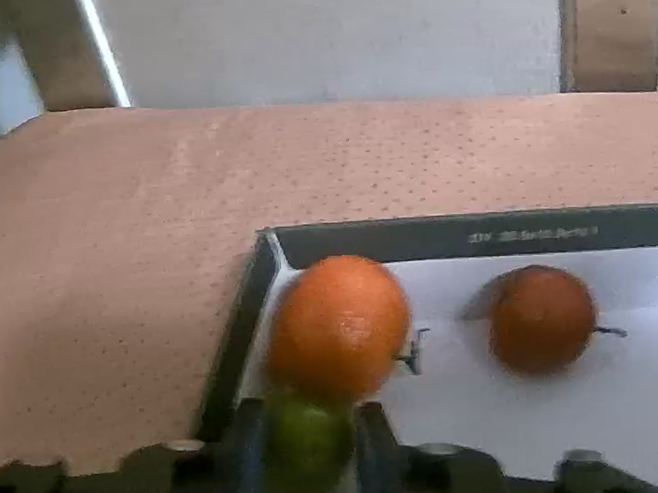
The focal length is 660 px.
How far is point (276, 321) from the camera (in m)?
0.183
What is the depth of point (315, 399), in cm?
17.2
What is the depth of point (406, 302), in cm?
18.2
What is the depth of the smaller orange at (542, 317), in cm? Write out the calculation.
Physical size ≈ 3.0 cm
Endpoints: (537, 265), (548, 373)
Apparent size = √((548 − 537)² + (373 − 265)²) = 109 px
Distance = focal length × physical size ÷ apparent size = 660 × 3.0 ÷ 109 = 18.2 cm
